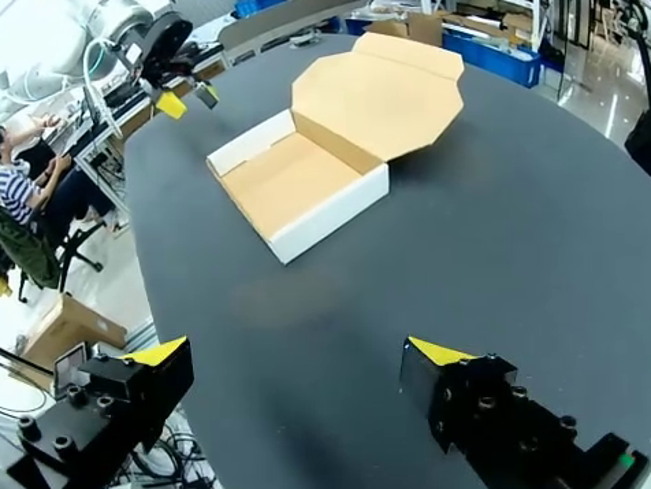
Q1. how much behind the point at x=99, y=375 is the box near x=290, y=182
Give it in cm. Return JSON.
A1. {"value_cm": 29.4}

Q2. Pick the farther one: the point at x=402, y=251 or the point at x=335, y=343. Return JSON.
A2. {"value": "point at x=402, y=251"}

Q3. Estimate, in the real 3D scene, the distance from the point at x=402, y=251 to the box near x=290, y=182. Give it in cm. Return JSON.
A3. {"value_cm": 16.6}

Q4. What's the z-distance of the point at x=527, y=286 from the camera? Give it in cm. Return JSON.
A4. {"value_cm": 21.4}

